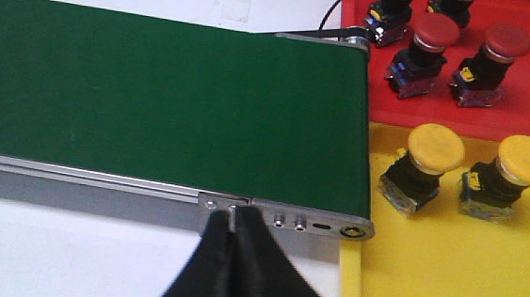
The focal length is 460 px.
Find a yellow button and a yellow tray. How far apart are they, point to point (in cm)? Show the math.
Yellow button: at (437, 150), depth ~ 31.3 cm
Yellow tray: at (441, 282), depth ~ 33.5 cm
Difference across the image ~ 9.7 cm
Depth difference = 33.5 - 31.3 = 2.2 cm
Distance = sqrt(difference across the image**2 + depth difference**2) = sqrt(9.7**2 + 2.2**2) = 9.9 cm
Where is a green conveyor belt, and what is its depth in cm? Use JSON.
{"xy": [247, 115], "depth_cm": 33.4}
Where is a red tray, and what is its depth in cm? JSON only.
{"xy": [508, 0], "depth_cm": 52.5}
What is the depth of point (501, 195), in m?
0.34
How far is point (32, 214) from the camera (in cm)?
35.5
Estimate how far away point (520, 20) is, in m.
0.51
